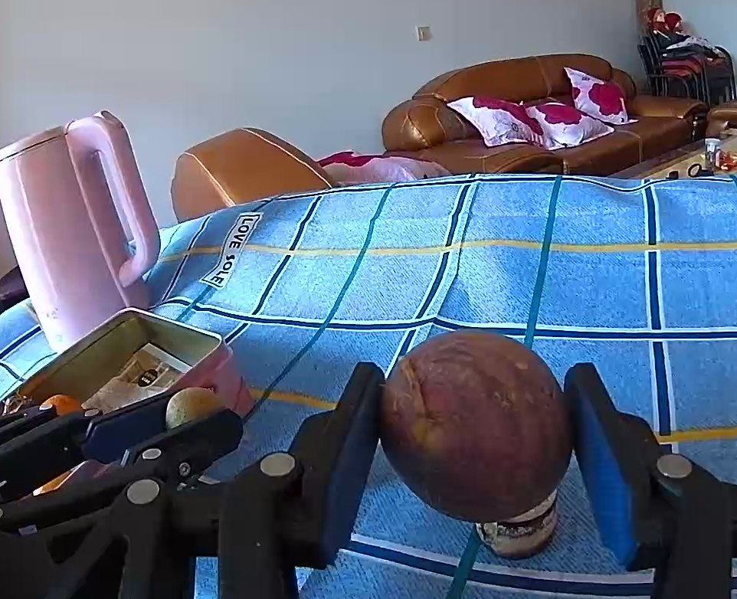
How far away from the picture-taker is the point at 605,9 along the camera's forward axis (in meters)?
2.993

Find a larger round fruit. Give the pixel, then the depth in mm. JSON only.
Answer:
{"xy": [476, 426], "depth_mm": 93}

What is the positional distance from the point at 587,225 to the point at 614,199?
32mm

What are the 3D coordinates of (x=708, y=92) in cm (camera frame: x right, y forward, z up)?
(253.7, 263.3, 157.3)

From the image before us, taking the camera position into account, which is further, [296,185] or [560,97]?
[560,97]

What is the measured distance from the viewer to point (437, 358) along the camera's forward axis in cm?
10.4

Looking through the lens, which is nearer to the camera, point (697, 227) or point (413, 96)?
point (697, 227)

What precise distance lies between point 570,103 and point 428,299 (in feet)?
9.247

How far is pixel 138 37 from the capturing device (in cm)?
184.3

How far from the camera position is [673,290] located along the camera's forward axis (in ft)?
0.847

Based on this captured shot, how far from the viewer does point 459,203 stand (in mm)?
383

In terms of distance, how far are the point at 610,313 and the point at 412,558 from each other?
0.623ft

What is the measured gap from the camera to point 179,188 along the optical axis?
5.017ft

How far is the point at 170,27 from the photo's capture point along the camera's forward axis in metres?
1.895

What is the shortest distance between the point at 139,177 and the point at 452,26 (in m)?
2.741

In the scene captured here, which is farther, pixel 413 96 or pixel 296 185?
pixel 413 96

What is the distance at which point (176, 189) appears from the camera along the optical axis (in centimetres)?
156.8

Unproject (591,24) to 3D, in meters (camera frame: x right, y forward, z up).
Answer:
(1.690, 2.967, 2.195)
